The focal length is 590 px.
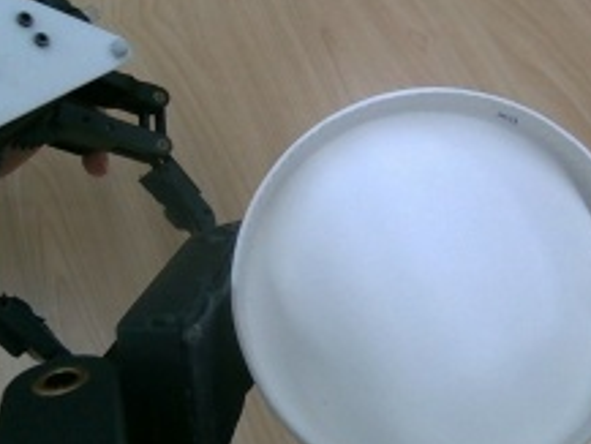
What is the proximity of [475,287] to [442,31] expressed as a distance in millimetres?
378

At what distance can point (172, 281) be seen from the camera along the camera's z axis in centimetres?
8.1

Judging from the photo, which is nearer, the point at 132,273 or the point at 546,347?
the point at 546,347

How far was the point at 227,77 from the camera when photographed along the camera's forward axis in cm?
42.7

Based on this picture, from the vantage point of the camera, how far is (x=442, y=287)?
0.079 m

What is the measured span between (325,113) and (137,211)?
139 millimetres

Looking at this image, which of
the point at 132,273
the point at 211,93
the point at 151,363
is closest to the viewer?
the point at 151,363

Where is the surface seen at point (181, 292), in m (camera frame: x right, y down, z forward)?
(-0.014, 0.009, 0.077)

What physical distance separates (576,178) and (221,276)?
0.051 meters

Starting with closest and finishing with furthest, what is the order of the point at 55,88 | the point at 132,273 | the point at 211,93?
1. the point at 55,88
2. the point at 132,273
3. the point at 211,93

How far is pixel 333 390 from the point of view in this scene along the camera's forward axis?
7.9 cm

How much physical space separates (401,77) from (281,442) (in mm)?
250

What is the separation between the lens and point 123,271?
0.385 meters

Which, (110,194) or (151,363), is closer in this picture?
(151,363)

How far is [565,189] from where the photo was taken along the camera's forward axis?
0.079 meters

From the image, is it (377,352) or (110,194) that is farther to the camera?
(110,194)

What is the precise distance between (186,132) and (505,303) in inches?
14.16

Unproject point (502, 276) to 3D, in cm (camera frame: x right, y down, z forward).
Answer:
(2.8, 0.8, 7.8)

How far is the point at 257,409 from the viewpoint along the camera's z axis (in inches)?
13.45

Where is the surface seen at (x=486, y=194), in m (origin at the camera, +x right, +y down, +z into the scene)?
(0.027, -0.004, 0.081)

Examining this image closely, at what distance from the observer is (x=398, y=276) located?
0.081 m

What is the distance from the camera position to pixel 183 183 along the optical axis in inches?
11.24

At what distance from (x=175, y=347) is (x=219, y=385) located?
1.1 cm
